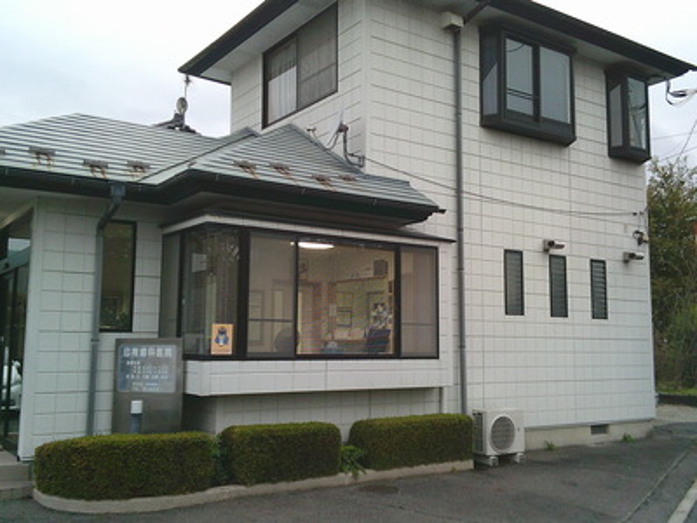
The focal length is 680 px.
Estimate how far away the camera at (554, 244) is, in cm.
976.2
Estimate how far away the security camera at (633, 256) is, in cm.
1081.3
